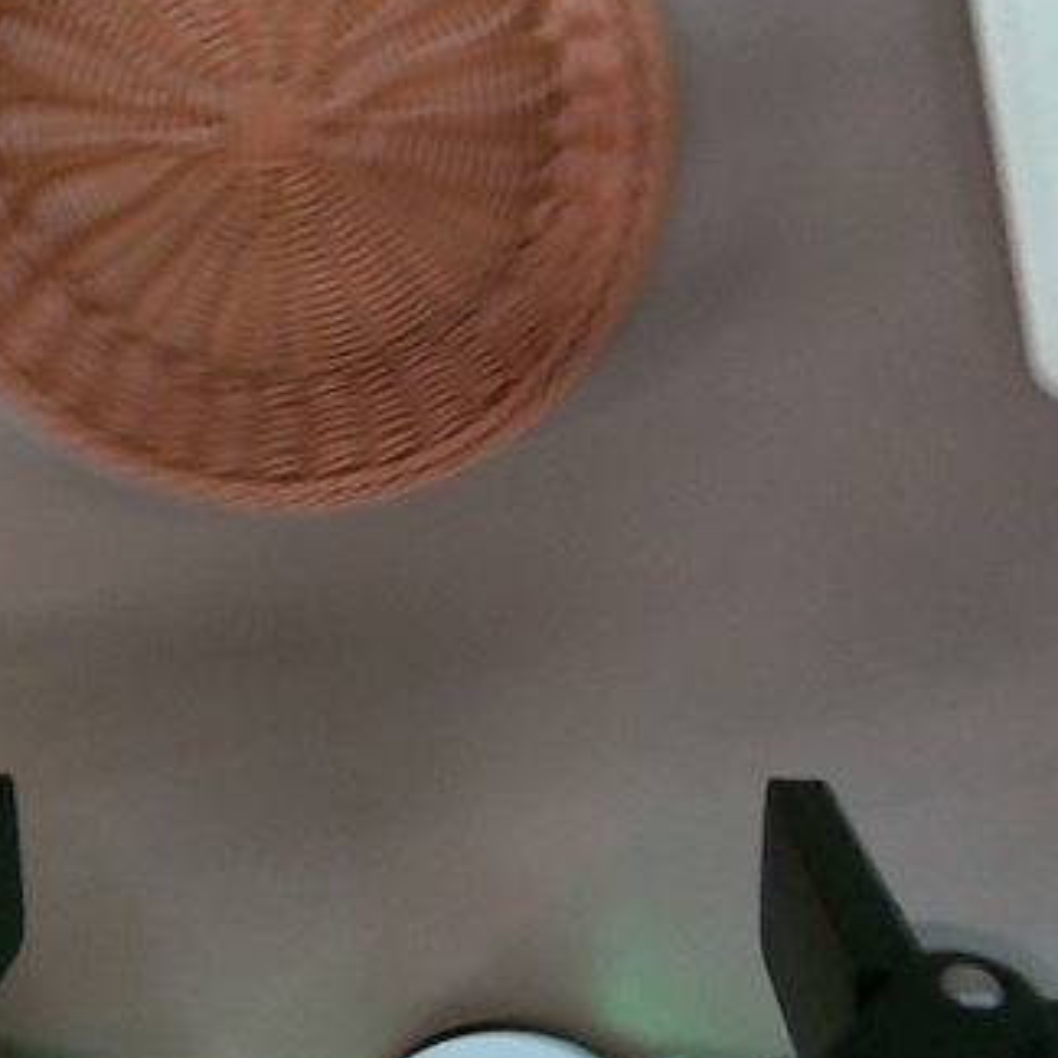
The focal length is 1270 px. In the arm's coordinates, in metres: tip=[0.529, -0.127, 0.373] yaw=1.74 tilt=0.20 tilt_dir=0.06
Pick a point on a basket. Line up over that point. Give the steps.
Basket: at (259, 63)
Where the gripper would land: (476, 202)
Offset right in the image: about -0.081 m
Offset up in the image: about 0.054 m
Image right, in the arm's axes = (cos(yaw), sin(yaw)) = (cos(1.74), sin(1.74)) = (-0.168, 0.986)
Image up, in the arm's axes = (-sin(yaw), cos(yaw)) = (-0.986, -0.168)
Move = offset right * image right + offset up * image up = -0.081 * (-0.168, 0.986) + 0.054 * (-0.986, -0.168) = (-0.040, -0.089) m
New position = tip + move = (0.529, -0.127) + (-0.040, -0.089) = (0.489, -0.216) m
Distance to move = sqrt((-0.040)^2 + (-0.089)^2) = 0.098 m
Lined up before the move (within 0.02 m)? 0.098 >= 0.02, so no
